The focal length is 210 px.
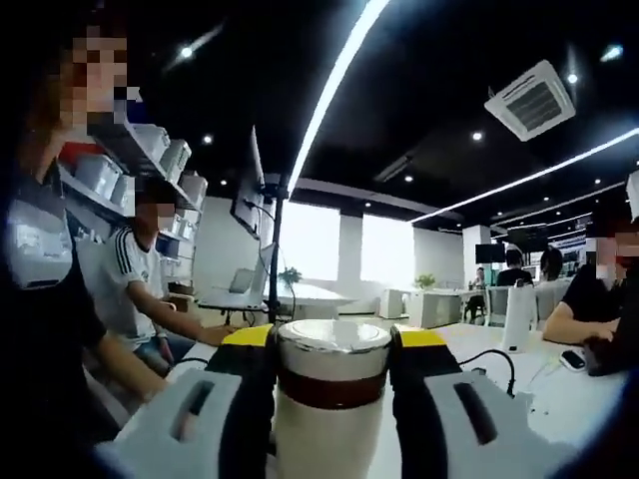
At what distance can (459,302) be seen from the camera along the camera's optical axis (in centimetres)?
340.1

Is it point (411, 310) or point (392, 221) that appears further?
point (392, 221)

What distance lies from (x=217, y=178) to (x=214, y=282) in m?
2.181

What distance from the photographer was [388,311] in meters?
4.199

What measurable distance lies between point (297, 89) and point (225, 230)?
321.7cm

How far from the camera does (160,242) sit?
89.42 inches

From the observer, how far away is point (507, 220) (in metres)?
4.430

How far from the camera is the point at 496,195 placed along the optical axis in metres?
3.655

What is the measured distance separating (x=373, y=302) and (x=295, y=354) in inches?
198.40

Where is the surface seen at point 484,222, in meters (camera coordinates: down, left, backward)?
(-0.289, -4.334, -4.818)

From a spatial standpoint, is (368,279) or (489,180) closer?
(489,180)

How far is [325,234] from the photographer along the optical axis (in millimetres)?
4838

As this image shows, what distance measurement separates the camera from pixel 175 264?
6.978ft

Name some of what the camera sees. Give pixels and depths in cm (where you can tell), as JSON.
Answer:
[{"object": "phone", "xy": [572, 359]}, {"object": "white bottle", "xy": [517, 317]}, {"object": "silver cup lid", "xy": [332, 359], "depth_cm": 7.6}, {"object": "long table", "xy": [559, 399]}]

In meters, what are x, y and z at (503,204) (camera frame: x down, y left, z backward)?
(-0.697, -4.255, -3.891)

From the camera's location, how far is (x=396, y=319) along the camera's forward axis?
161.32 inches

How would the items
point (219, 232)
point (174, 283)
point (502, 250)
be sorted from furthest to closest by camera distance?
point (219, 232) > point (502, 250) > point (174, 283)

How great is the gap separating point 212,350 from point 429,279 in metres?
4.123
